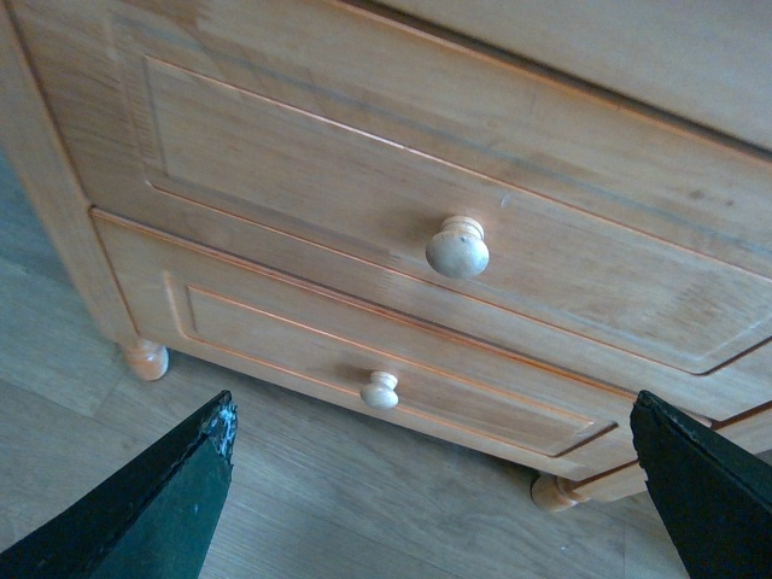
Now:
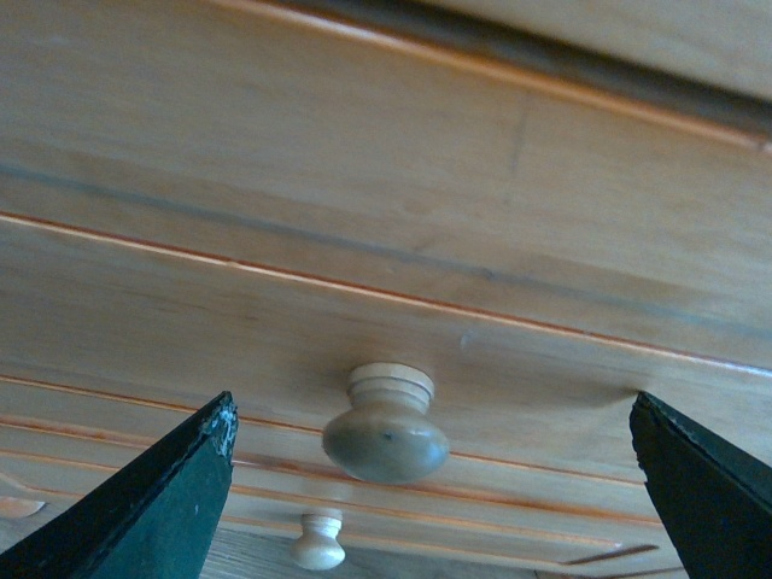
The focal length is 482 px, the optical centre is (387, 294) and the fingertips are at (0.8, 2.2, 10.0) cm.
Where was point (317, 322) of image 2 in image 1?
[434, 185]
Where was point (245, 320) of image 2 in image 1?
[400, 182]
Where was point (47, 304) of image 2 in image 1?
[308, 164]
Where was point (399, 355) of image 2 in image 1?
[469, 210]
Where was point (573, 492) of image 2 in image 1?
[557, 348]
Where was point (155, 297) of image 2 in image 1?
[362, 163]
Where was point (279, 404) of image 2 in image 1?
[395, 247]
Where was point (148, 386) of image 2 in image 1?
[325, 229]
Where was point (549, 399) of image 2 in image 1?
[543, 250]
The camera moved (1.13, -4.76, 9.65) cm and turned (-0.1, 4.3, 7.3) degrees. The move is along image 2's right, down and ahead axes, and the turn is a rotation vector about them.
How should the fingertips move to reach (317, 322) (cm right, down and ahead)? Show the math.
Match in image 1: (434, 185)
Lens distortion: small
Without the rotation = (434, 185) rotated by (0.1, -4.3, -7.3) degrees = (384, 182)
Shift in y = 182 - 322 = -140 px
Pixels from centre = 182 - 294 = -112 px
Depth = (focal length × move down - pixels from centre × move ahead) / shift = (482 × (-4.76) - (-112) × 9.65) / (-140) = (-2294.32 - (-1080.8)) / (-140) = -1213.52 / (-140) = 8.7 cm
Right of the camera = (x - centre x) × depth / focal length = (317 - 387) × 8.7 / 482 = -1.3 cm
Down from the camera = (y - centre y) × depth / focal length = (322 - 294) × 8.7 / 482 = 0.5 cm
Offset = (right, down, depth) - fingertips = (-1.3, 0.5, 8.7) - (0.8, 2.2, 10.0) = (-2.1, -1.7, -1.3) cm
Is that point where the fingertips would close? no
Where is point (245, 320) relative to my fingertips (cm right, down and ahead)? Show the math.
Match in image 1: (400, 182)
Lens distortion: small
Without the rotation = (400, 182) rotated by (0.1, -4.3, -7.3) degrees = (349, 182)
Shift in y = 182 - 320 = -138 px
Pixels from centre = 182 - 294 = -112 px
Depth = (focal length × move down - pixels from centre × move ahead) / shift = (482 × (-4.76) - (-112) × 9.65) / (-138) = (-2294.32 - (-1080.8)) / (-138) = -1213.52 / (-138) = 8.8 cm
Right of the camera = (x - centre x) × depth / focal length = (245 - 387) × 8.8 / 482 = -2.6 cm
Down from the camera = (y - centre y) × depth / focal length = (320 - 294) × 8.8 / 482 = 0.5 cm
Offset = (right, down, depth) - fingertips = (-2.6, 0.5, 8.8) - (0.8, 2.2, 10.0) = (-3.4, -1.7, -1.2) cm
Is that point where the fingertips would close? no
